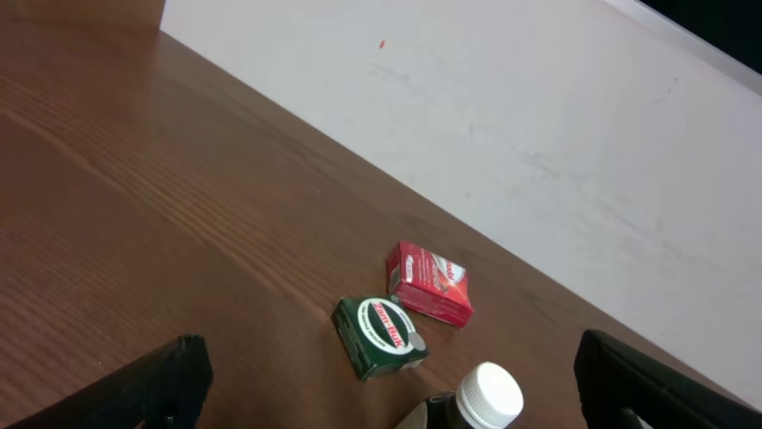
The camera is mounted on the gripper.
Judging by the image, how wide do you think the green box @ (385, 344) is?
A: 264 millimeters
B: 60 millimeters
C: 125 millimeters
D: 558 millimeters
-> B
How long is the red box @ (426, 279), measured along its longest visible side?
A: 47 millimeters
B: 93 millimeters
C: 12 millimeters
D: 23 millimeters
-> B
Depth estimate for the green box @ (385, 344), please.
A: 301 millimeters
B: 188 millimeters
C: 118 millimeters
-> A
